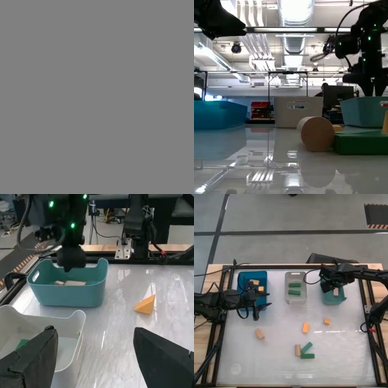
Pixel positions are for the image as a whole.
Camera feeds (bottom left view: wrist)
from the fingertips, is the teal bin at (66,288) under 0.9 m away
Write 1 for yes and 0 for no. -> 1
